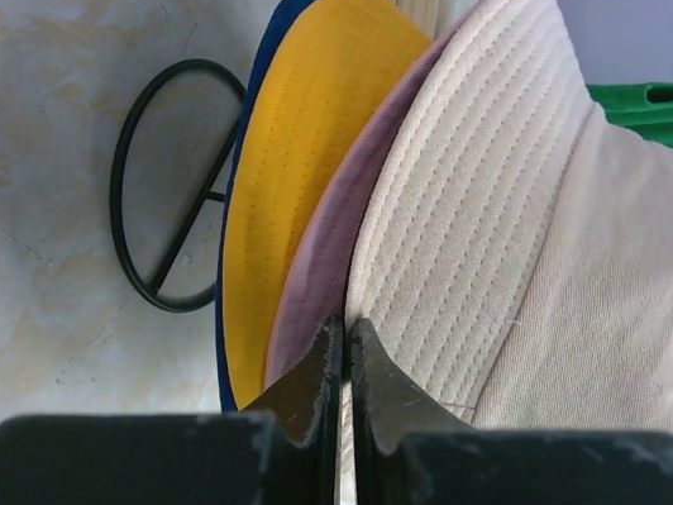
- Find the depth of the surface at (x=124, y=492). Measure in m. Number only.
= 0.03
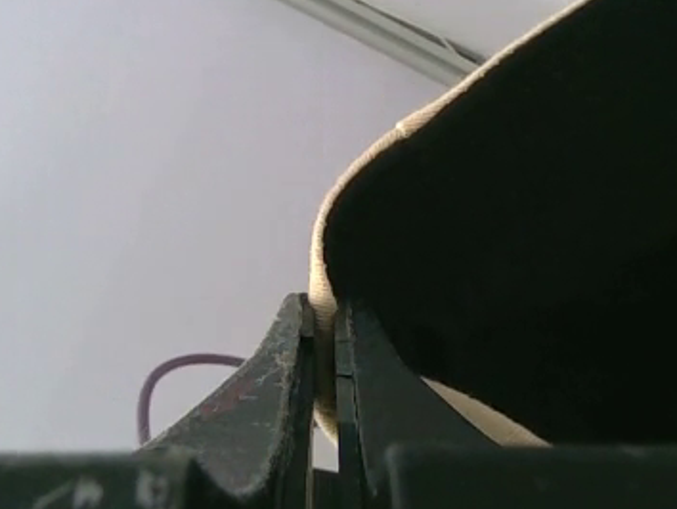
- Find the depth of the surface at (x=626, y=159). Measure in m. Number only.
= 0.19
